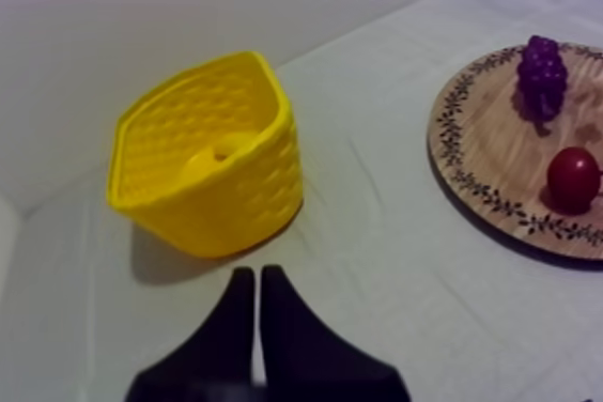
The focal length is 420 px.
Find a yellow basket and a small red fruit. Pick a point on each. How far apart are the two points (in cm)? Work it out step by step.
Yellow basket: at (213, 204), depth ≈ 35.0 cm
Small red fruit: at (573, 175), depth ≈ 25.2 cm
Gap in the image plane ≈ 28.8 cm
Depth gap = 35.0 - 25.2 = 9.8 cm
Distance = √(gap in the image plane² + depth gap²) = √(28.8² + 9.8²) = 30.4 cm
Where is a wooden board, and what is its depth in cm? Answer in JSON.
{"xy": [491, 160], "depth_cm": 34.4}
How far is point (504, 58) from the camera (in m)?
0.424
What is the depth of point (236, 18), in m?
0.613
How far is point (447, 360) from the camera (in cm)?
25.3
